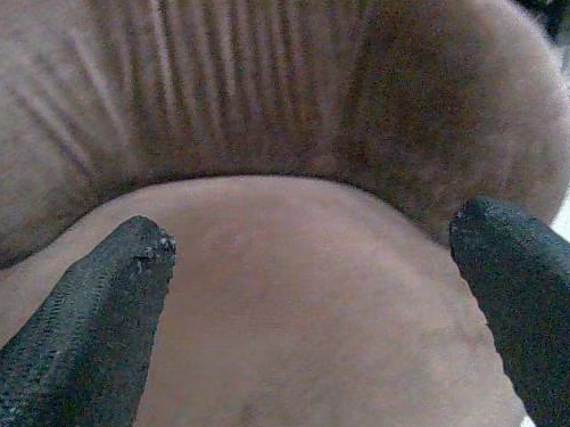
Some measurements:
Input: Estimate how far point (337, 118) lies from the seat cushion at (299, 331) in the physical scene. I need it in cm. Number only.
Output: 35.2
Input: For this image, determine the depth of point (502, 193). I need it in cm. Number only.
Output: 56.2
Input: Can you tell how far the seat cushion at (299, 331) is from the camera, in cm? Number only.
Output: 50.9
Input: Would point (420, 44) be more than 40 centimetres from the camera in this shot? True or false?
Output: True.
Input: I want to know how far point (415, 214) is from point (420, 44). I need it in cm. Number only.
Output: 23.5
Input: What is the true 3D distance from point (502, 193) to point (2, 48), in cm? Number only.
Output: 65.2
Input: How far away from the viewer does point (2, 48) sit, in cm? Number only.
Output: 58.6
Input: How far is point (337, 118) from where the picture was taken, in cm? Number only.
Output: 71.9
